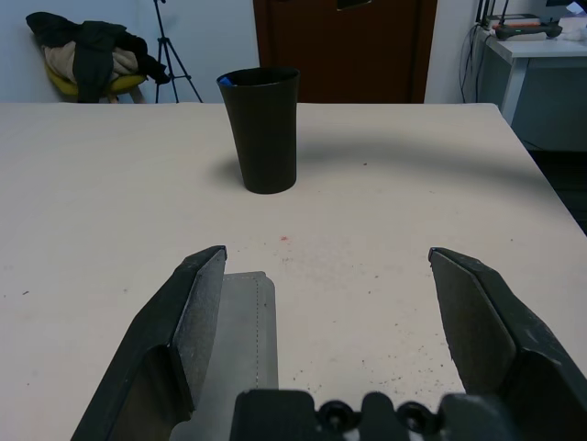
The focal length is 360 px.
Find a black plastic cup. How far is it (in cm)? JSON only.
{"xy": [260, 96], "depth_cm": 31.9}
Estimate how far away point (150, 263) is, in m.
0.302
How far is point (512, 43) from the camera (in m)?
1.319
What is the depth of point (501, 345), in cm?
7.7
